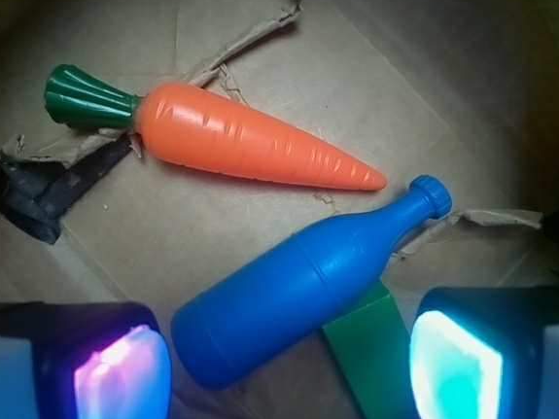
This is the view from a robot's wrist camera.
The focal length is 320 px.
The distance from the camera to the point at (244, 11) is 13.3 centimetres.
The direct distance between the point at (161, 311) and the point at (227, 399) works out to 4.7 centimetres.
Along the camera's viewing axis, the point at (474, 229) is 13.4 centimetres out.
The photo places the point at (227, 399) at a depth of 13.3 centimetres.
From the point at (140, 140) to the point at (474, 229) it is 14.5 centimetres.
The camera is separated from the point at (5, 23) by 12.9 centimetres.
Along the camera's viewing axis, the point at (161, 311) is 13.2 centimetres out.
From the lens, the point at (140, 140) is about 13.0 centimetres away.
